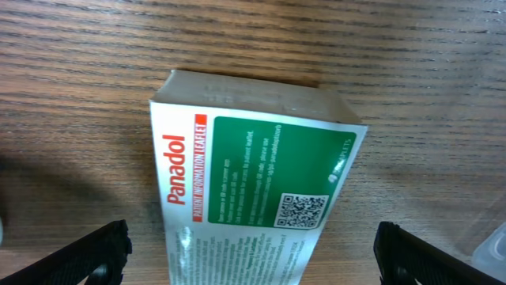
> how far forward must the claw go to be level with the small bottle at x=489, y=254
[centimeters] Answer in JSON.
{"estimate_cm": 3.3}
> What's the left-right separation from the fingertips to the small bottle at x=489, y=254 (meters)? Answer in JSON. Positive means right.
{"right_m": 0.136}
